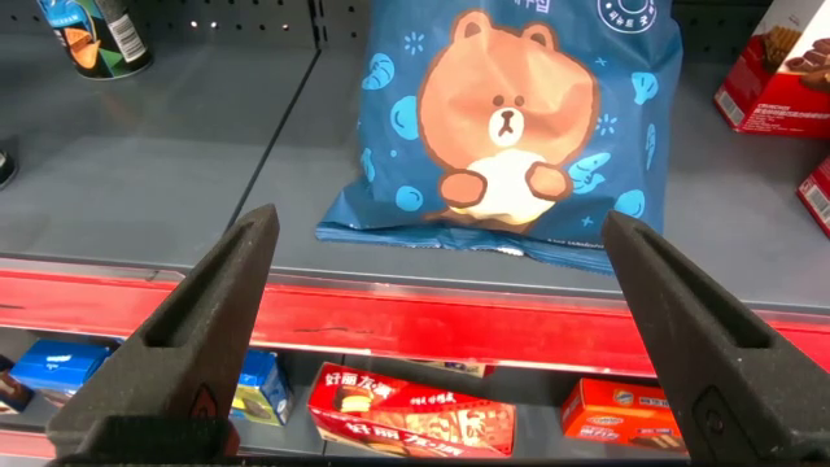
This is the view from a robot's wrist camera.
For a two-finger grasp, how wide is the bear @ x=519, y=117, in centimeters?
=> 7.2 cm
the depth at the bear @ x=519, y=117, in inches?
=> 6.9 in
